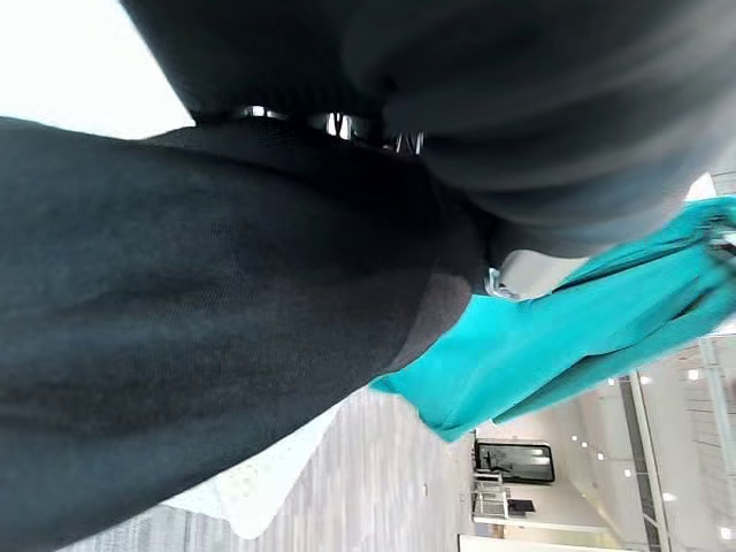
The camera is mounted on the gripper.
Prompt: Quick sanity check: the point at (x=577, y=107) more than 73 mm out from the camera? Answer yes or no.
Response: no

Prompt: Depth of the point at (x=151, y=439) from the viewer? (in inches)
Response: 2.5 in from the camera.

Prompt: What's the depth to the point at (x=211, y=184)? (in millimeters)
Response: Around 69 mm.

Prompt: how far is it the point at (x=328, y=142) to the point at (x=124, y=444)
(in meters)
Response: That's roughly 0.071 m.

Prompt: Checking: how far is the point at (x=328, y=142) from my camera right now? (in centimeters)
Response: 8.1 cm, roughly.

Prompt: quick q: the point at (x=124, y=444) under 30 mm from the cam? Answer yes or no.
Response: no

